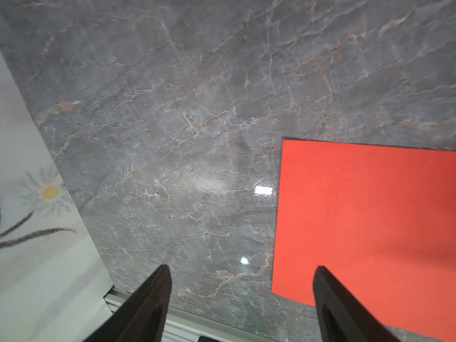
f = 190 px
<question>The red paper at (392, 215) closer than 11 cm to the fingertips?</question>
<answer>No.</answer>
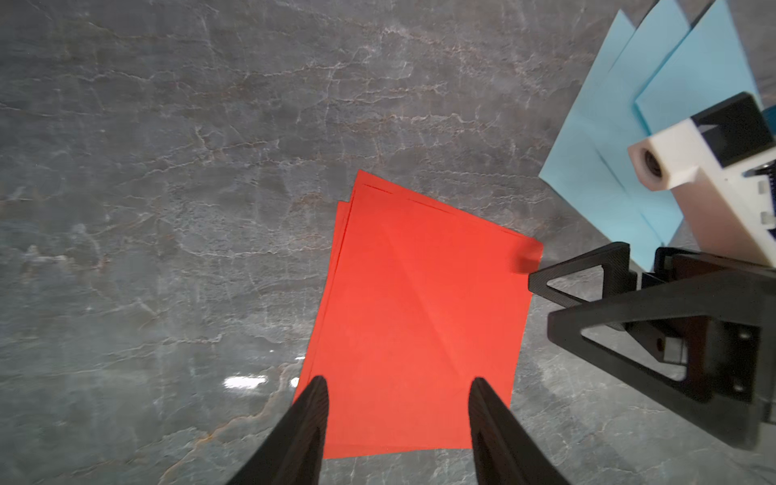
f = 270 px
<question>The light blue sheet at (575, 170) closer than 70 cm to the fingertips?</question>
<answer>Yes.</answer>
